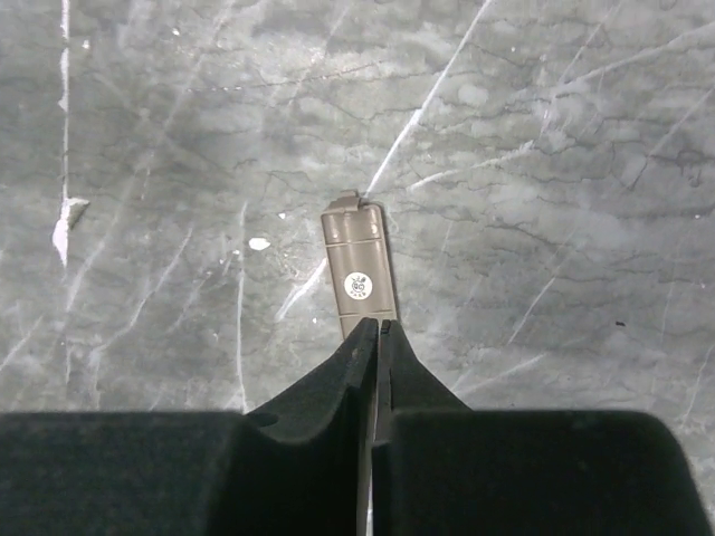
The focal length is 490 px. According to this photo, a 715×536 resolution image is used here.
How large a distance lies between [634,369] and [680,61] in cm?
11.0

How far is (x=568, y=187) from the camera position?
166mm

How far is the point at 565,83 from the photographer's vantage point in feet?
0.514

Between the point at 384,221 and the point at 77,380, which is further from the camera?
the point at 77,380

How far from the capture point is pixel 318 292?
0.646 feet

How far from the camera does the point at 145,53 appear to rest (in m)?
0.184

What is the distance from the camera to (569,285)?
0.574 feet

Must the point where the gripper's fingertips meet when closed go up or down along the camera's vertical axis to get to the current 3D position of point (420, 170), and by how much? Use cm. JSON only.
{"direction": "up", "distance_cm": 5.4}

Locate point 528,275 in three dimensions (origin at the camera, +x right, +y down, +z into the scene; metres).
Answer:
(0.064, 0.003, 0.177)

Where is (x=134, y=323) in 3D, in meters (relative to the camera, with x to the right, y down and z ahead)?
(-0.097, 0.024, 0.219)

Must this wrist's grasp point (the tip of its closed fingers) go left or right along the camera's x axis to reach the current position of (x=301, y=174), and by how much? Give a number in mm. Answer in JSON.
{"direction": "left", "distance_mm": 27}

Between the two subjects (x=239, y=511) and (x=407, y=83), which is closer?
(x=239, y=511)

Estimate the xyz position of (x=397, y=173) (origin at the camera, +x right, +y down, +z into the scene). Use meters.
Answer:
(0.015, -0.035, 0.177)

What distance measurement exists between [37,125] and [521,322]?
20.6 cm

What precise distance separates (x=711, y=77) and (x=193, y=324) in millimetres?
214

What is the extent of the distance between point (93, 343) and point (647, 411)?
238 mm

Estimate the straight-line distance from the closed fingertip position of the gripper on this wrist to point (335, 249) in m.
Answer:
0.050

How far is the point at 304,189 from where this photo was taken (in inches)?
7.32

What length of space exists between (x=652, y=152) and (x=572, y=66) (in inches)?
1.59

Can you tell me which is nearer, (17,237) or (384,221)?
(384,221)

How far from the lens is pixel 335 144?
0.179 m

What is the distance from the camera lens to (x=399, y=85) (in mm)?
168

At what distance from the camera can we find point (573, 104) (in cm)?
15.8

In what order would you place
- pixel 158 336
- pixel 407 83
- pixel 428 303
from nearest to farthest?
pixel 407 83 → pixel 428 303 → pixel 158 336

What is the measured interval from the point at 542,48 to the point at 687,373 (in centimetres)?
13.2

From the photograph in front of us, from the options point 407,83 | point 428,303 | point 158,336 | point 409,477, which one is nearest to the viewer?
point 409,477

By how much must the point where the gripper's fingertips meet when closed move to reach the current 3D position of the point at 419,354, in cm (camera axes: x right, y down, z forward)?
(1.9, 1.7, 4.6)
